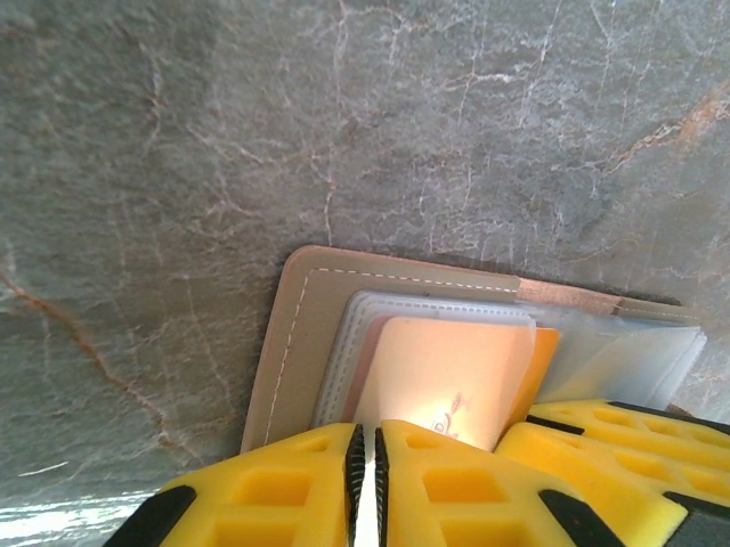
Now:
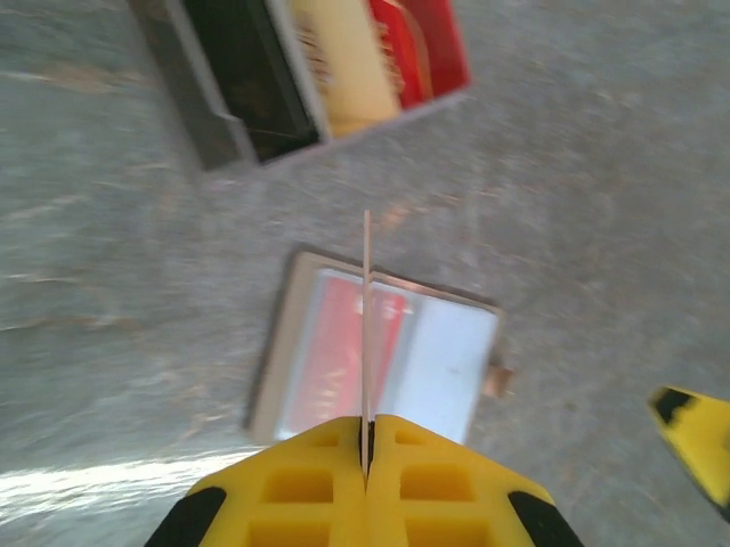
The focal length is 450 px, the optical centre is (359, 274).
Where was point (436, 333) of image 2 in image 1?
[676, 359]
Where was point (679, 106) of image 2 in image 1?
out of view
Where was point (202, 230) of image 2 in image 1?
[321, 55]
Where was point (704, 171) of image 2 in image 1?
out of view
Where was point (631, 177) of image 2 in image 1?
out of view
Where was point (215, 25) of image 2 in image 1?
out of view
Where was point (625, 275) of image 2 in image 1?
out of view
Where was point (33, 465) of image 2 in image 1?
out of view
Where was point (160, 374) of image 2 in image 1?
[154, 436]
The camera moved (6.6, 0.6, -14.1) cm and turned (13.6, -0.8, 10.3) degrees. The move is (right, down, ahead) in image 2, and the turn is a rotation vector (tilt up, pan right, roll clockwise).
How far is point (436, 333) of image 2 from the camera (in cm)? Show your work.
Match in image 1: (676, 359)
Lens distortion: small
Corrected for the turn = (676, 359) rotated by (-13.6, 0.8, -10.3) degrees = (726, 413)
Shift in x = 726 − 436 = 290 px
Pixels from centre = 726 − 359 = 367 px
Depth = (focal length × move right − pixels from centre × move ahead) / shift = (450 × 6.6 − 367 × (-14.1)) / 290 = (2970 − (-5174.7)) / 290 = 8144.7 / 290 = 28.1 cm
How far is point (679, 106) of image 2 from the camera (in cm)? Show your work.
Match in image 1: out of view, so can't triangulate
Estimated depth ≈ 40.0 cm
